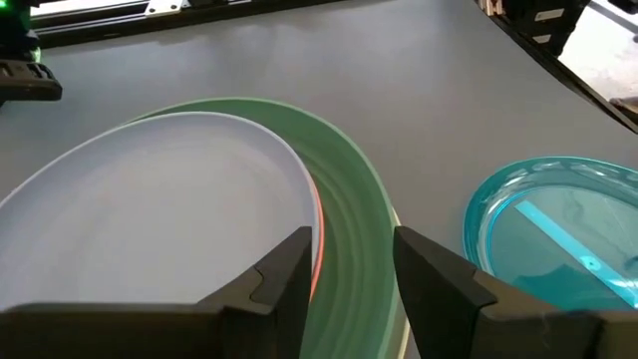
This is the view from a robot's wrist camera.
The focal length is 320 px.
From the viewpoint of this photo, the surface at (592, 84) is 30 cm away.
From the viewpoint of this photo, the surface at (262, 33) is 42 cm away.
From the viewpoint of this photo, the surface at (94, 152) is 21 cm away.
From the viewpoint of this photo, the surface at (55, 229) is 20 cm away.
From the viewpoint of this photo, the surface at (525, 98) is 30 cm away.
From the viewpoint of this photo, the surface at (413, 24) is 40 cm away.
